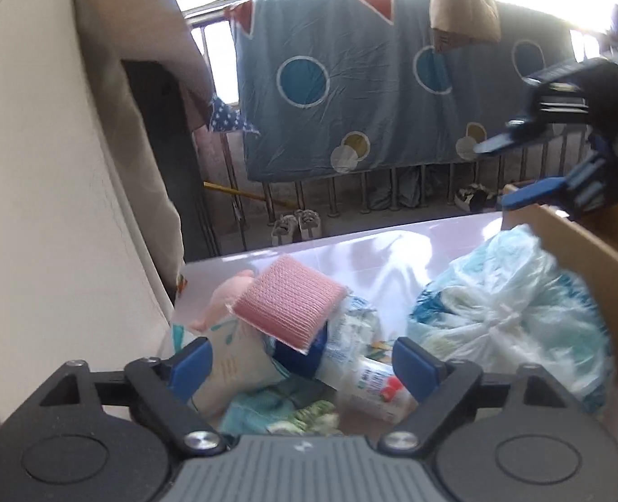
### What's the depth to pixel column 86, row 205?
30.2 cm, roughly.

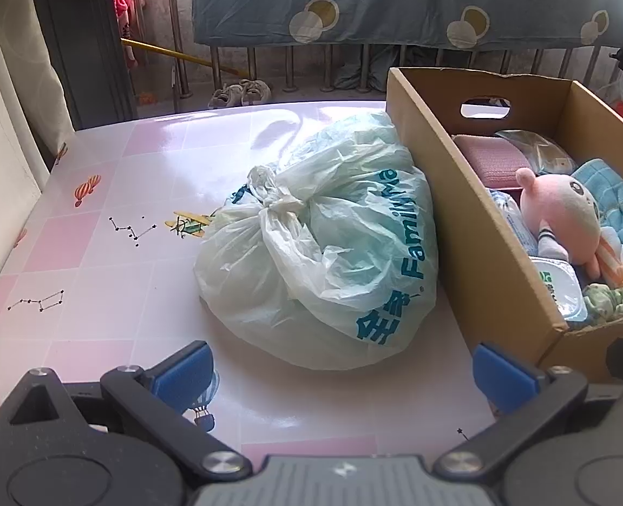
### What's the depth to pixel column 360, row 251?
29.8 cm, roughly.

